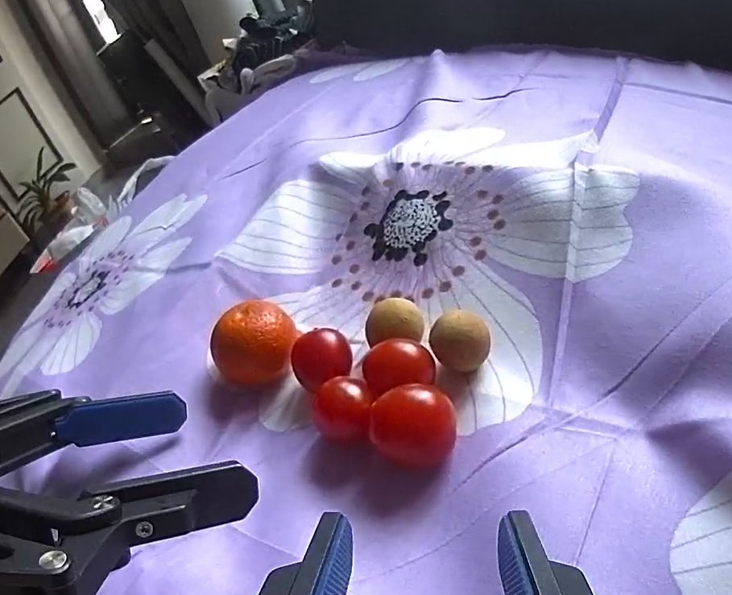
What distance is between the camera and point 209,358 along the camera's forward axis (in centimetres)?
24.6

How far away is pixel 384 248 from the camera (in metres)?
0.269

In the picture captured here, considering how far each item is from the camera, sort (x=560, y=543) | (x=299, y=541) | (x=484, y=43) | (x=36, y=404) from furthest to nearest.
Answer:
(x=484, y=43), (x=36, y=404), (x=299, y=541), (x=560, y=543)

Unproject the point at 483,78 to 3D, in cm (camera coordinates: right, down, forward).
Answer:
(10.7, -22.2, 45.0)

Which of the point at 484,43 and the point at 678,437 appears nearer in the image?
the point at 678,437

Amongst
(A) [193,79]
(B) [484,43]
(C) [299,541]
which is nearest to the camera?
(C) [299,541]

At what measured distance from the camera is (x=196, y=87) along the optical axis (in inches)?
52.61

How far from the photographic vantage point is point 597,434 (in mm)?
153

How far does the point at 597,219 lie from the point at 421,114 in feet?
0.675

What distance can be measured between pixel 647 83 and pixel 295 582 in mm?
457

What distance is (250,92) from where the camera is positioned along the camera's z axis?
0.730 meters

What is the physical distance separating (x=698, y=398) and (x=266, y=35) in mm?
786

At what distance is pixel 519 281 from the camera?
219mm

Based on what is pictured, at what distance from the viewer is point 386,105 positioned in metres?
0.463

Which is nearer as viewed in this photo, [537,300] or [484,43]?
[537,300]

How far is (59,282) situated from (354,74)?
0.413 m

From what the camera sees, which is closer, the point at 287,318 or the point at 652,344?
the point at 652,344

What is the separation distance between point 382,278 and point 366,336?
0.159 ft

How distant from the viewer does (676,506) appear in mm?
114

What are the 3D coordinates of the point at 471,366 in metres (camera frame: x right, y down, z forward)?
(0.042, 0.027, 0.192)

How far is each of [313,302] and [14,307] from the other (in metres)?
1.965

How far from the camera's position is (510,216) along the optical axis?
23.9cm

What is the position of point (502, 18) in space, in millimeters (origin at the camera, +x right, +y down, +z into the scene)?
(150, -353, 528)
